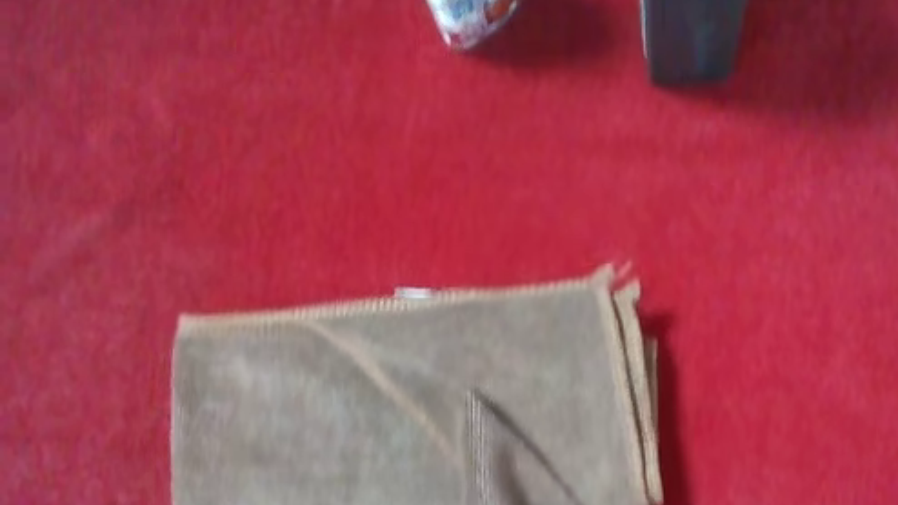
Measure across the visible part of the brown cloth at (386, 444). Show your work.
True size ≈ 17.6 cm
Endpoints: (172, 469), (657, 413)
Size in pixels = √((657 - 172)² + (469 - 413)²) = 488 px
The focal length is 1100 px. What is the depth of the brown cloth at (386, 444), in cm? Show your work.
Distance from the camera = focal length · true size / size in pixels = 1100 · 17.6 / 488 = 39.7 cm
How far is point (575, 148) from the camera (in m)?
0.434
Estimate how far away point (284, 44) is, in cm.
44.5
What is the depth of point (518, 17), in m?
0.442
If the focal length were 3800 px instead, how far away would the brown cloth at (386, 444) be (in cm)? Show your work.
Distance from the camera = focal length · true size / size in pixels = 3800 · 17.6 / 488 = 137.0 cm
